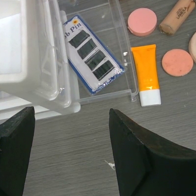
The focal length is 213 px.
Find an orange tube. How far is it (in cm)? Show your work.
Position in the image: (146, 73)
Endpoints: (143, 45), (150, 106)
Span in the image = sqrt((150 - 143)**2 + (106 - 45)**2) = 61 px
Actual span ~ 11.6 cm
Distance from the camera = focal length * actual span / span in the image = 213 * 11.6 / 61 = 40.5 cm
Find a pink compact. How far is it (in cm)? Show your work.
Position in the image: (142, 21)
Endpoints: (127, 22), (156, 22)
Span in the image = 156 - 127 = 29 px
Actual span ~ 5.5 cm
Distance from the camera = focal length * actual span / span in the image = 213 * 5.5 / 29 = 40.4 cm
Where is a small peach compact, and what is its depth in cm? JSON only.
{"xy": [177, 62], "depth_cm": 38.7}
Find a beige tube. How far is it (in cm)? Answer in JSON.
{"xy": [178, 12], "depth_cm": 38.5}
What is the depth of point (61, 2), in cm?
48.0
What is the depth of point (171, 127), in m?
0.37
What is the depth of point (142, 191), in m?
0.08
